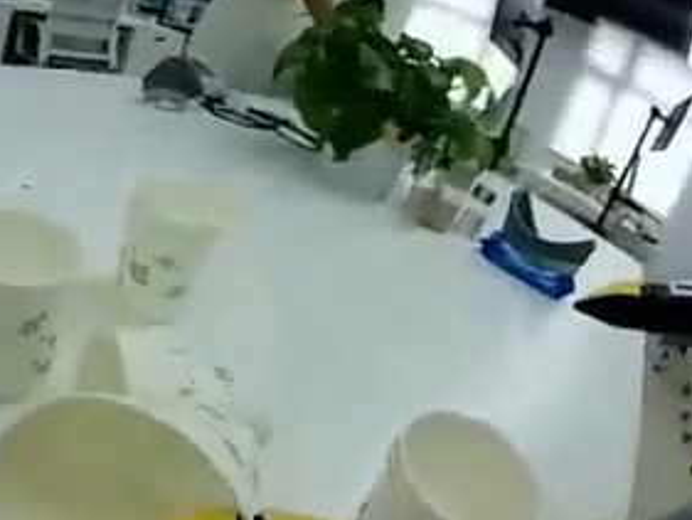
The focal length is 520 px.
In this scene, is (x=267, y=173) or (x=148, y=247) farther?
(x=267, y=173)

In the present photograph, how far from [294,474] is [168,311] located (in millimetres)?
148

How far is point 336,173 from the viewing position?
2.973 feet

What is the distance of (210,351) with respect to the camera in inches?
13.74

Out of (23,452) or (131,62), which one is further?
(131,62)

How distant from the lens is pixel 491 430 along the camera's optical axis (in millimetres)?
222

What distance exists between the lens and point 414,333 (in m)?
0.50

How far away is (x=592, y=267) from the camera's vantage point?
119.9 cm

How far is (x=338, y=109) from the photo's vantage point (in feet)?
2.67

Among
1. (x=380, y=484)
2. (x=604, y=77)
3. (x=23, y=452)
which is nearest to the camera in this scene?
(x=23, y=452)

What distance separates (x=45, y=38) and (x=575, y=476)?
3.10 meters

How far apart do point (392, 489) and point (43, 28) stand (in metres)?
3.09

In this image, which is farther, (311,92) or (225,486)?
(311,92)

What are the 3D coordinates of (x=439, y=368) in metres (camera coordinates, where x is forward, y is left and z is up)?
(0.461, -0.087, -0.096)

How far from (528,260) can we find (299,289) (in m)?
0.48

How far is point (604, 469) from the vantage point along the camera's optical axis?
416 millimetres

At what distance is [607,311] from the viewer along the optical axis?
33.3cm

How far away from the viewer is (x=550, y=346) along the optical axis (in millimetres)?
624

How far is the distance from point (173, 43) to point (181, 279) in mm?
3176

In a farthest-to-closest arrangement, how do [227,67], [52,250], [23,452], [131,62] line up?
[131,62] > [227,67] > [52,250] > [23,452]

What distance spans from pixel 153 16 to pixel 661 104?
199.96 inches

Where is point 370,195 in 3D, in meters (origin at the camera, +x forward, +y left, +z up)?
(0.902, -0.044, 0.110)

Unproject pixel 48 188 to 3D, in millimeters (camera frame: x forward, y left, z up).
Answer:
(460, 298, 74)
